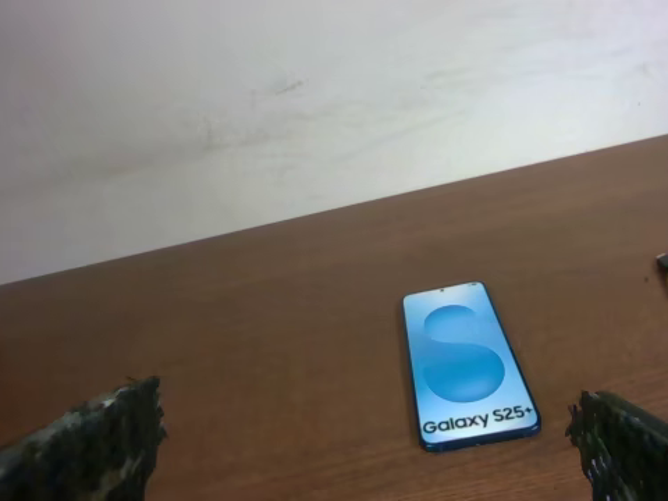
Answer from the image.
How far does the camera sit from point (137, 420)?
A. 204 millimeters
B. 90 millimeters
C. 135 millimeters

B

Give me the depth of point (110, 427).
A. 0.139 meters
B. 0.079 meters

B

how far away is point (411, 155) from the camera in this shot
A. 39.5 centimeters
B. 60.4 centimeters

B

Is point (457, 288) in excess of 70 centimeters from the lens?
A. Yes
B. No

B

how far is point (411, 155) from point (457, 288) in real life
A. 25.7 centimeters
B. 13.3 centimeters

A

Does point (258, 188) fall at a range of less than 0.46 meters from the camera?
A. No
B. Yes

A

